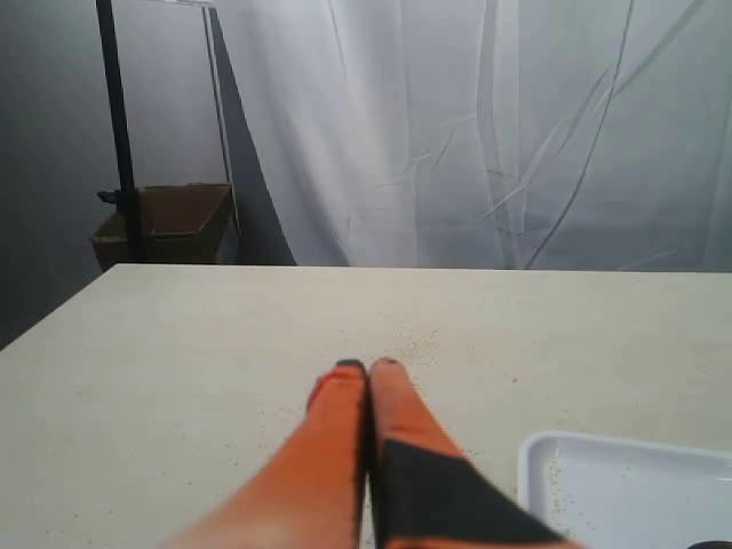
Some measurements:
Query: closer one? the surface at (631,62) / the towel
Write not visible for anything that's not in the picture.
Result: not visible
Query: How far into the scene is the surface at (247,191), counting from the camera in mm? A rough figure will do.
Result: Roughly 1015 mm
Query: Where in the image do you see any tray, and how far from the camera (in mm)? Write not visible for anything that's not in the picture.
Result: (618,486), 376 mm
Query: What distance separates the black stand from the camera in mm? A rough figure will do. Write not visible for anything that's not in the picture.
Result: Roughly 819 mm
Query: Point to the cardboard box. Write not visible for anything that's not in the picture.
Result: (173,219)
Query: Which one is less deep in the scene, the surface at (571,239) or the surface at (55,404)?
Result: The surface at (55,404)
